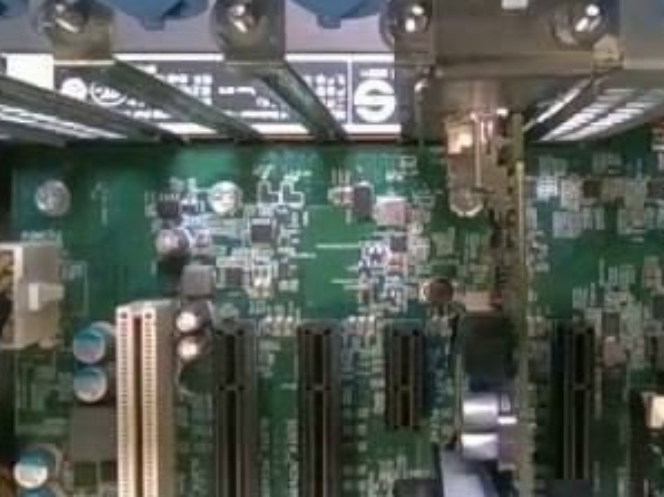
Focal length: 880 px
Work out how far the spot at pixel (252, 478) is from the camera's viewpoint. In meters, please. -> 0.216 m
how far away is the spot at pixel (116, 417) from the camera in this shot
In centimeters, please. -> 21.6 cm
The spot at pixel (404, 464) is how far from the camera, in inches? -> 8.5 in
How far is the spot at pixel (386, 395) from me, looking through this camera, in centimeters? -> 21.1 cm
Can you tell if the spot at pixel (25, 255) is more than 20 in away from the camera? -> no
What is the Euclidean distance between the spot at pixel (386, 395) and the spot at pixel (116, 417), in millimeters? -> 64 mm
